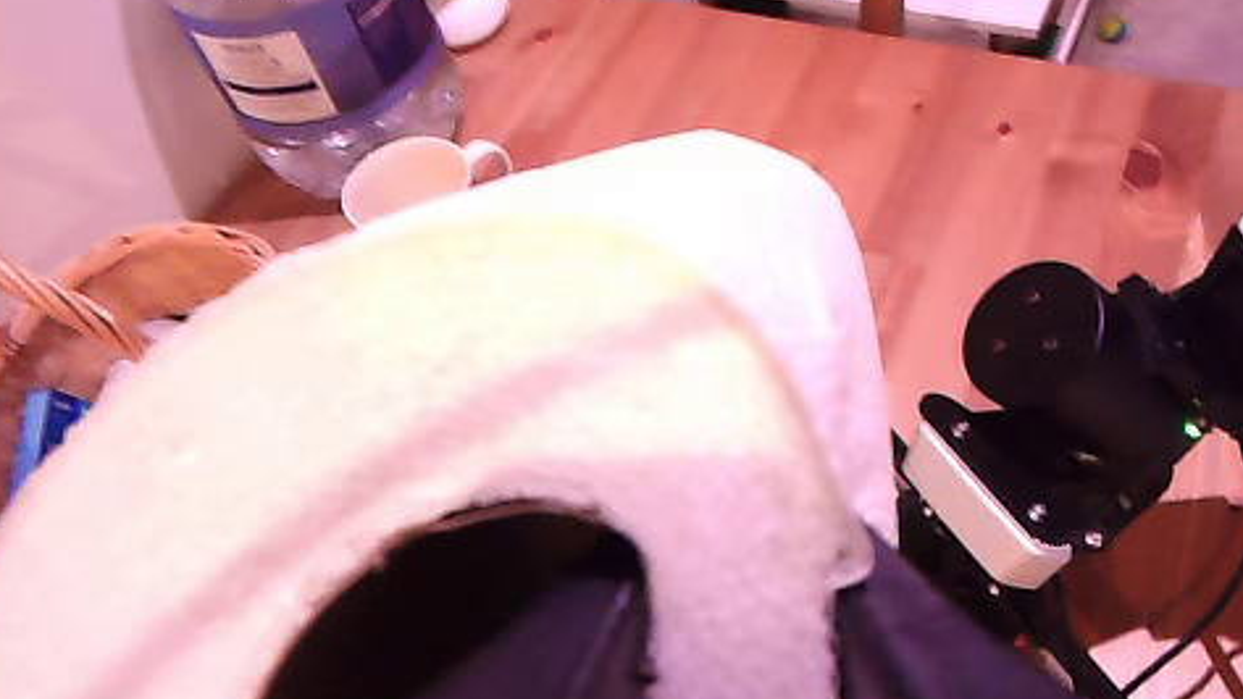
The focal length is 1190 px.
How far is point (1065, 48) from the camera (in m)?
1.546
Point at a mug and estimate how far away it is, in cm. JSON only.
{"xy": [411, 169], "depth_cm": 75.5}
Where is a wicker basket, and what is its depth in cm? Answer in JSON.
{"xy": [80, 319], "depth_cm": 51.7}
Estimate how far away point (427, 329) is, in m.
0.102
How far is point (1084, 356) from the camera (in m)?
0.450
